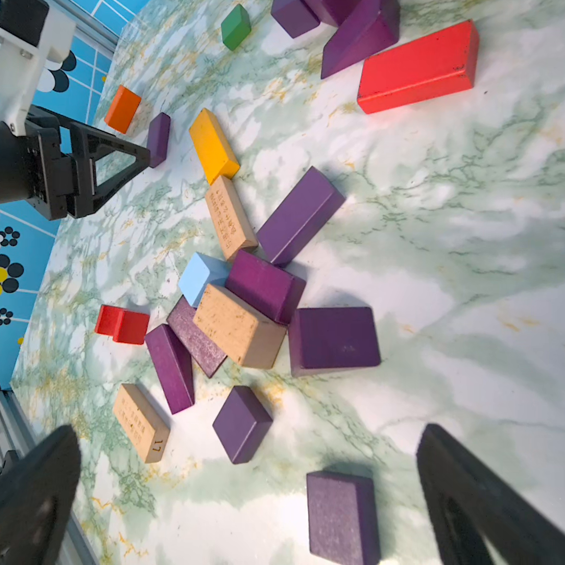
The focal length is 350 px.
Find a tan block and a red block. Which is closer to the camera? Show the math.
Tan block: at (231, 322), depth ≈ 21.9 cm
Red block: at (429, 68), depth ≈ 18.7 cm
Comparison: 18.7 < 21.9
Closer to the camera: red block
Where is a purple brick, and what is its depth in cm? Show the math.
Location: (314, 201)
Edge pixels: (266, 254), (329, 181)
Size in pixels = √((329 − 266)² + (254 − 181)²) = 96 px
Physical size ≈ 5.9 cm
Distance = focal length × physical size ÷ size in pixels = 350 × 5.9 ÷ 96 = 21.5 cm
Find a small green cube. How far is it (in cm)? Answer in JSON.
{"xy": [238, 20], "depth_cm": 34.9}
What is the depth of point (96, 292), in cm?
44.1
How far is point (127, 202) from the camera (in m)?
0.450
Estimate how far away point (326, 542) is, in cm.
15.9
